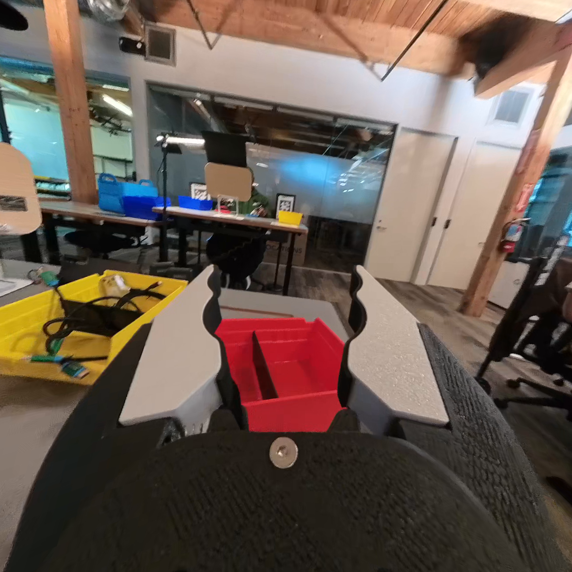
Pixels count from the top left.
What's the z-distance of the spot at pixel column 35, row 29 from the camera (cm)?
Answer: I'd say 316.1 cm.
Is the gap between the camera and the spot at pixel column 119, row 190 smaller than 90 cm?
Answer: Nope
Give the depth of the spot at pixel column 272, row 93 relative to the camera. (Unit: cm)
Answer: Roughly 344.3 cm from the viewpoint.
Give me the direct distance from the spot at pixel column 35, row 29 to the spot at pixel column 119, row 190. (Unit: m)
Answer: ~3.366 m
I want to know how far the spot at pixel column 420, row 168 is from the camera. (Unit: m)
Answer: It's roughly 3.826 m from the lens.
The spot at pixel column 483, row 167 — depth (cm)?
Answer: Depth: 380.5 cm.
